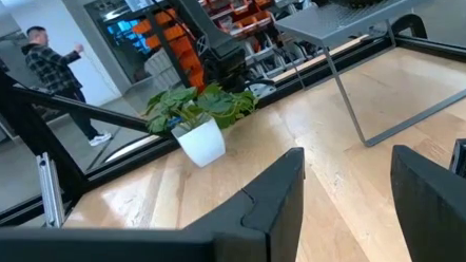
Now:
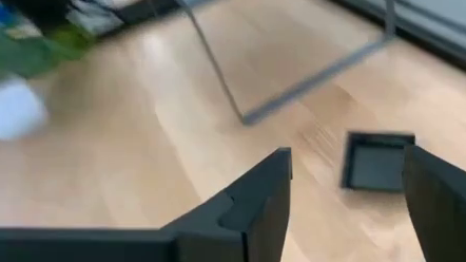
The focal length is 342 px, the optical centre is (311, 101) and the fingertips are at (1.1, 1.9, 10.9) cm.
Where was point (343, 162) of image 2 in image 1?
[452, 163]
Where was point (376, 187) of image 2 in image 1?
out of view
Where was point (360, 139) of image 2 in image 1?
out of view
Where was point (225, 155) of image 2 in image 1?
[349, 167]
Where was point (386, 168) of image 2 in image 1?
out of view
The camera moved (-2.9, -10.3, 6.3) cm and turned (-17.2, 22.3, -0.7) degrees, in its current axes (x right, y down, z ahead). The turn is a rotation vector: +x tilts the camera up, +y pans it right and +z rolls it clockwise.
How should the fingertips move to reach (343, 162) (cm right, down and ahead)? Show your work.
Match in image 1: (452, 163)
Lens distortion: small
Without the rotation = (452, 163) rotated by (17.2, -22.3, 0.7) degrees = (310, 58)
Disparity in y = 58 - 162 = -104 px
Pixels from centre = 58 - 101 = -43 px
Depth = (focal length * move down - pixels from centre * move ahead) / disparity = (342 * (-10.3) - (-43) * 6.3) / (-104) = (-3522.6 - (-270.9)) / (-104) = -3251.7 / (-104) = 31.3 cm
Right of the camera = (x - centre x) * depth / focal length = (343 - 311) * 31.3 / 342 = 2.9 cm
Down from the camera = (y - centre y) * depth / focal length = (162 - 101) * 31.3 / 342 = 5.6 cm
From the fingertips = (right, down, depth) - fingertips = (2.9, 5.6, 31.3) - (1.1, 1.9, 10.9) = (1.8, 3.7, 20.4) cm
Between the fingers? no
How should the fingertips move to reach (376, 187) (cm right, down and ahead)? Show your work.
Match in image 1: out of view, so can't triangulate
Depth: about 28.7 cm
Right of the camera = (x - centre x) * depth / focal length = (376 - 311) * 28.7 / 342 = 5.5 cm
Down from the camera = (y - centre y) * depth / focal length = (187 - 101) * 28.7 / 342 = 7.2 cm
From the fingertips = (right, down, depth) - fingertips = (5.5, 7.2, 28.7) - (1.1, 1.9, 10.9) = (4.4, 5.3, 17.8) cm
Between the fingers? no
